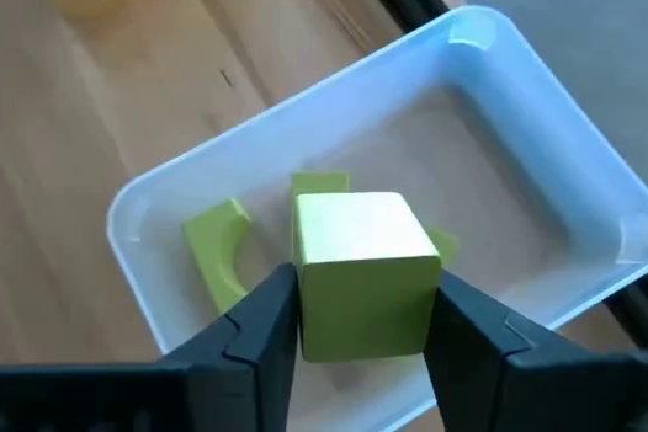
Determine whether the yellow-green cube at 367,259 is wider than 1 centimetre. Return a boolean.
true
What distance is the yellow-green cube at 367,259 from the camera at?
approx. 8.0 centimetres
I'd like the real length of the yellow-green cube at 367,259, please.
approx. 4.1 centimetres
